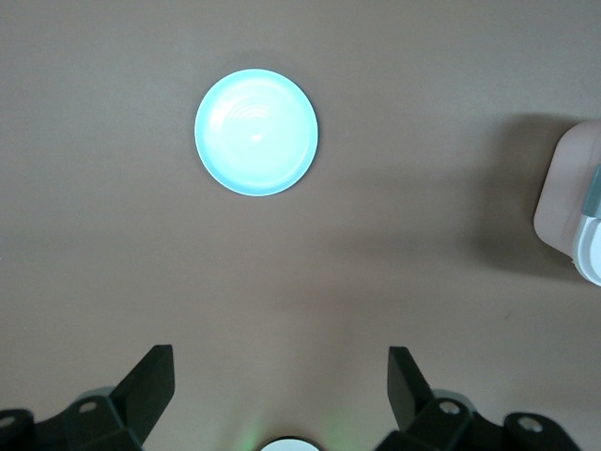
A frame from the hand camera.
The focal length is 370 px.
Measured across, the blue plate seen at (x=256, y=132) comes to 18.8 centimeters.
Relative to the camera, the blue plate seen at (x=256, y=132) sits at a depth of 56.1 centimeters.
